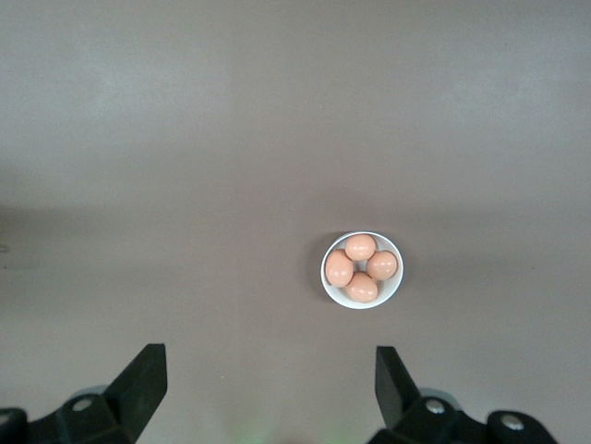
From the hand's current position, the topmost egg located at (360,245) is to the right.
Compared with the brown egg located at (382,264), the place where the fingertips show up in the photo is lower.
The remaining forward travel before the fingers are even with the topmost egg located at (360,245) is 34.1 cm.
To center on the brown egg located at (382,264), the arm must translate right.
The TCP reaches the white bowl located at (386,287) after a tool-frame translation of 14.5 cm to the right, 7.6 cm down and 35.7 cm forward.
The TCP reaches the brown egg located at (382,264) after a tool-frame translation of 13.5 cm to the right, 3.8 cm down and 34.1 cm forward.
